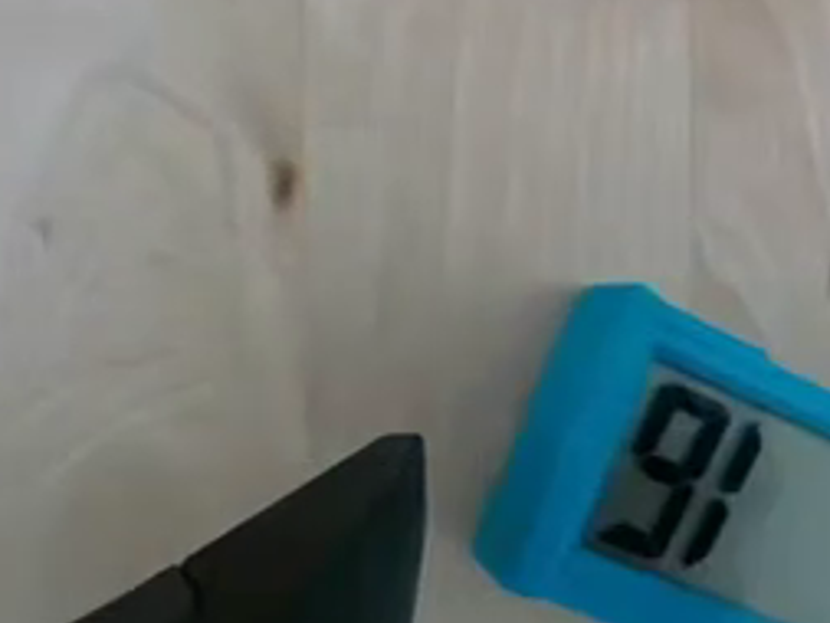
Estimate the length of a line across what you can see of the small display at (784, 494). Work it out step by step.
Physical size ≈ 2.2 cm
Endpoints: (741, 605), (809, 434)
Size in pixels = √((809 − 741)² + (605 − 434)²) = 184 px
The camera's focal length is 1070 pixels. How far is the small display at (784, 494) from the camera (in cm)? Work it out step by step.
Distance = focal length × physical size / size in pixels = 1070 × 2.2 / 184 = 12.8 cm
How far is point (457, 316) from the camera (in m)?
0.125
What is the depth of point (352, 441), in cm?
12.2
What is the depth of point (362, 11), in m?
0.122
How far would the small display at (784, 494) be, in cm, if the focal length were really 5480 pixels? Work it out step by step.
Distance = focal length × physical size / size in pixels = 5480 × 2.2 / 184 = 65.5 cm
